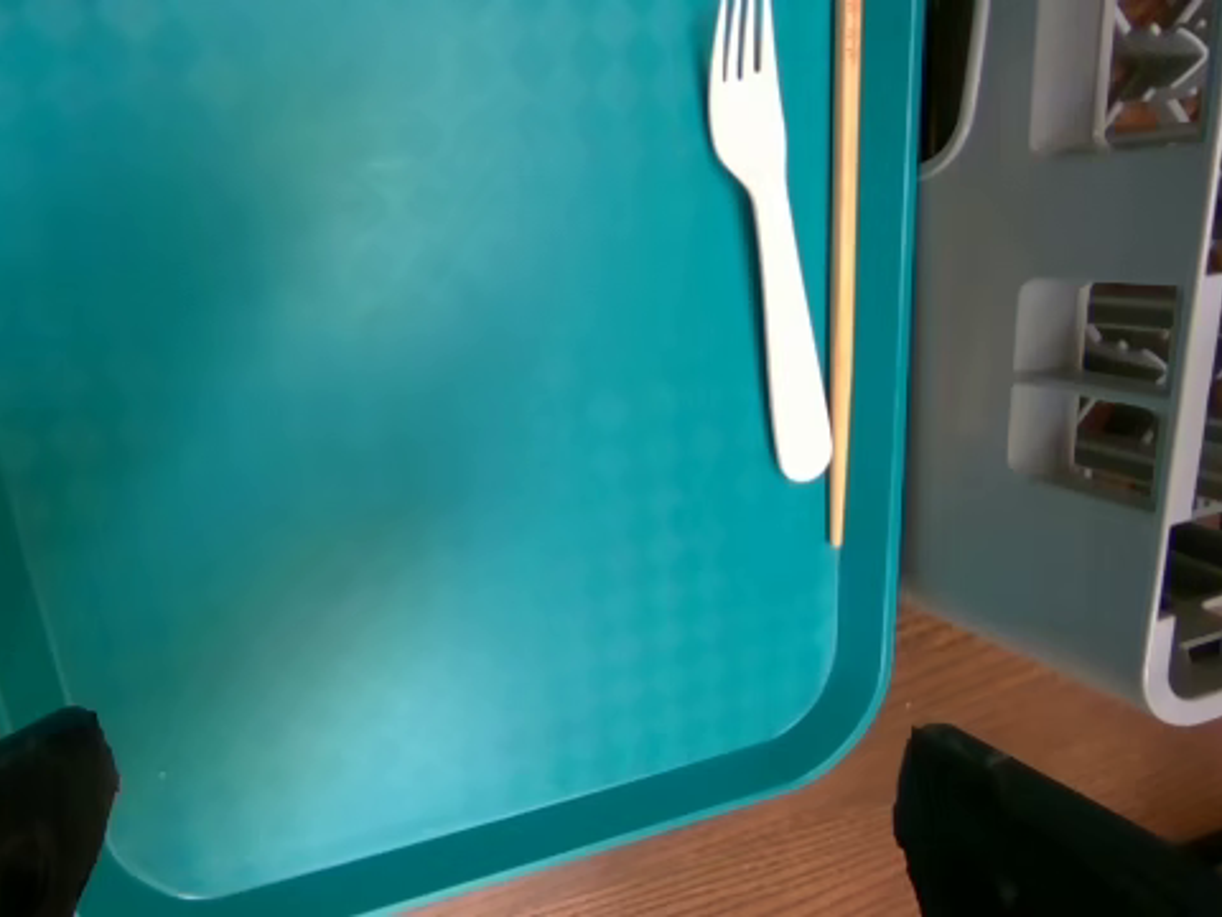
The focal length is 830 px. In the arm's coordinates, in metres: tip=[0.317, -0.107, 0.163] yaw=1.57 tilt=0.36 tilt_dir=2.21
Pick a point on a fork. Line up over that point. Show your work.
Fork: at (744, 87)
Where the gripper would land: (344, 442)
Error right in the image ≈ 0.125 m
Error up in the image ≈ 0.106 m
Image right, in the arm's axes = (cos(yaw), sin(yaw)) = (cos(1.57), sin(1.57)) = (0.001, 1.000)
Image up, in the arm's axes = (-sin(yaw), cos(yaw)) = (-1.000, 0.001)
Move = error right × image right + error up × image up = 0.125 × (0.001, 1.000) + 0.106 × (-1.000, 0.001) = (-0.106, 0.125) m
New position = tip + move = (0.317, -0.107) + (-0.106, 0.125) = (0.211, 0.018) m
Distance to move = √((-0.106)² + 0.125²) = 0.164 m
Lined up before moving (within 0.02 m)? 0.164 ≥ 0.02, so no
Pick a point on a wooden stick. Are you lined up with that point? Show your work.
Wooden stick: at (846, 90)
Where the gripper would land: (344, 442)
Error right in the image ≈ 0.162 m
Error up in the image ≈ 0.108 m
Image right, in the arm's axes = (cos(yaw), sin(yaw)) = (cos(1.57), sin(1.57)) = (0.001, 1.000)
Image up, in the arm's axes = (-sin(yaw), cos(yaw)) = (-1.000, 0.001)
Move = error right × image right + error up × image up = 0.162 × (0.001, 1.000) + 0.108 × (-1.000, 0.001) = (-0.108, 0.162) m
New position = tip + move = (0.317, -0.107) + (-0.108, 0.162) = (0.209, 0.055) m
Distance to move = √((-0.108)² + 0.162²) = 0.195 m
Lined up (within 0.02 m)? 0.195 ≥ 0.02, so no
